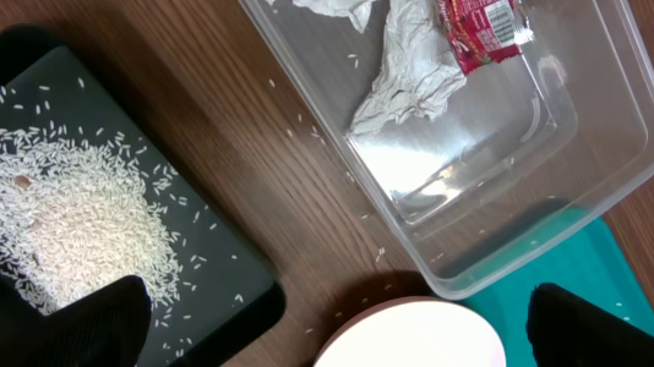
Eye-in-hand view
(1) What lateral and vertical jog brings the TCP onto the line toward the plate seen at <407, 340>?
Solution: Move 6.2 cm to the right and 24.1 cm down to align with the plate seen at <407, 340>.
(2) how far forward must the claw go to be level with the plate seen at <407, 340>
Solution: About 18.4 cm, forward only.
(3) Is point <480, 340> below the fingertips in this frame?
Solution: Yes.
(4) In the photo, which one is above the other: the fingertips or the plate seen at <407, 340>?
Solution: In the photo, the fingertips are above the plate seen at <407, 340>.
